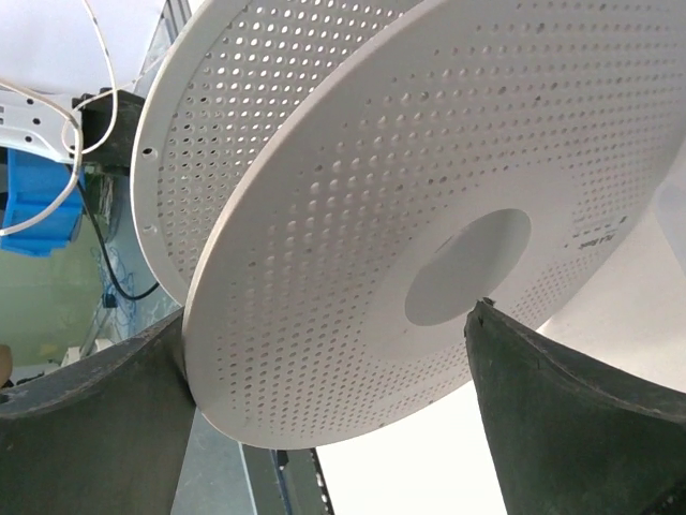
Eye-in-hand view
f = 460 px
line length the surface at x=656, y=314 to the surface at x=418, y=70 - 17.7 cm.
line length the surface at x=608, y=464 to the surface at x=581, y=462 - 0.8 cm.
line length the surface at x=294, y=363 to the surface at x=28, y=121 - 44.4 cm.
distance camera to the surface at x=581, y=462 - 7.8 cm.
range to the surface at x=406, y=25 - 8.5 cm.
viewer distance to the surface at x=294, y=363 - 12.9 cm.
